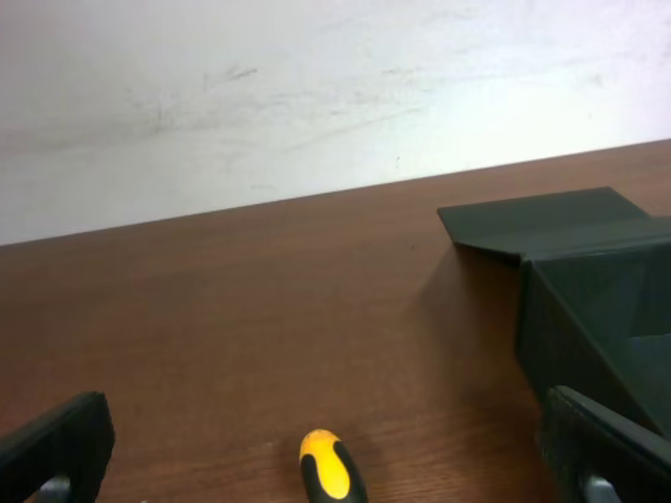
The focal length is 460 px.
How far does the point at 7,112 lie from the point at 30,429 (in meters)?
0.62

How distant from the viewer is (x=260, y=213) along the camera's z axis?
0.61m

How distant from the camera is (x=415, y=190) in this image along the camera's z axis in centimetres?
60.6

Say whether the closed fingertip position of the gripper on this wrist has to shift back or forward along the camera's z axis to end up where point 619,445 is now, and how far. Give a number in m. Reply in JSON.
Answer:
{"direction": "back", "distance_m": 0.024}

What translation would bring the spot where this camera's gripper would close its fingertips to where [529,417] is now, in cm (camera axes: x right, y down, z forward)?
(12.4, 7.0, 19.0)

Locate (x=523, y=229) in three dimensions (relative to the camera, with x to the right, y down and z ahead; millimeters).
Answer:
(199, -23, 484)

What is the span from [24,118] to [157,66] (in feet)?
0.59

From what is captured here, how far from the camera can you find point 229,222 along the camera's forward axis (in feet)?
1.94

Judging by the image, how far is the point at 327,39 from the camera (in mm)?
540

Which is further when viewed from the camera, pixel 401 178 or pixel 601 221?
pixel 401 178

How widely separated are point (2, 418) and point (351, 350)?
273 millimetres

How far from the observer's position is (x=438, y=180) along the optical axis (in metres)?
0.62

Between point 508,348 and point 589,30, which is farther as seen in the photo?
point 589,30

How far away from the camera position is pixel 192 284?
1.549 ft

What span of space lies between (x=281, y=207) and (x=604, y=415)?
0.55 meters

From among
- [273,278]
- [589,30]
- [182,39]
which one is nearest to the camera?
[273,278]

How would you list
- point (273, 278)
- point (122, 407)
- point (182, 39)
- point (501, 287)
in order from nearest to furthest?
1. point (122, 407)
2. point (501, 287)
3. point (273, 278)
4. point (182, 39)

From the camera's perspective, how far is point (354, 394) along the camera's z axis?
0.32m

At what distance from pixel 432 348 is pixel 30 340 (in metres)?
0.37

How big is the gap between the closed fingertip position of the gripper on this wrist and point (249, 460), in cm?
21.8

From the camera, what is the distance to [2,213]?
1.979ft

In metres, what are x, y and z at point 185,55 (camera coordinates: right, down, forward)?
(-0.178, -0.233, 0.533)

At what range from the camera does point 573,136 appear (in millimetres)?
630

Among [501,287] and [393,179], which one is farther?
[393,179]

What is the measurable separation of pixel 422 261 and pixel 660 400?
0.22 metres

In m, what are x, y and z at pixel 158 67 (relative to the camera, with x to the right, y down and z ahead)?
(-0.211, -0.220, 0.536)

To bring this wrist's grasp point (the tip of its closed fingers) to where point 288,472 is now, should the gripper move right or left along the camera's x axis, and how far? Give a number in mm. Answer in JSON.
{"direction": "left", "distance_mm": 26}
